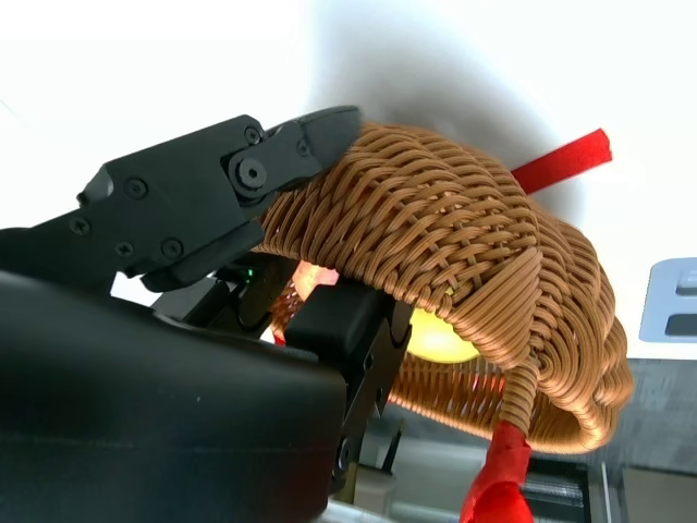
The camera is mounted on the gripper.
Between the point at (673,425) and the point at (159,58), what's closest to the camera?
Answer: the point at (159,58)
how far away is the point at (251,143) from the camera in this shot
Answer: 92 mm
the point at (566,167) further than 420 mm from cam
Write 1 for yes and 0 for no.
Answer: 0
